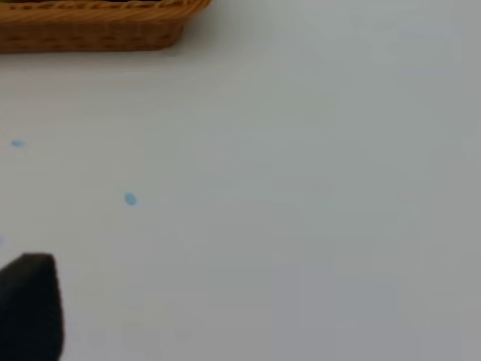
Left or right: where is the tan basket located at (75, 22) relative to the jaws?
left

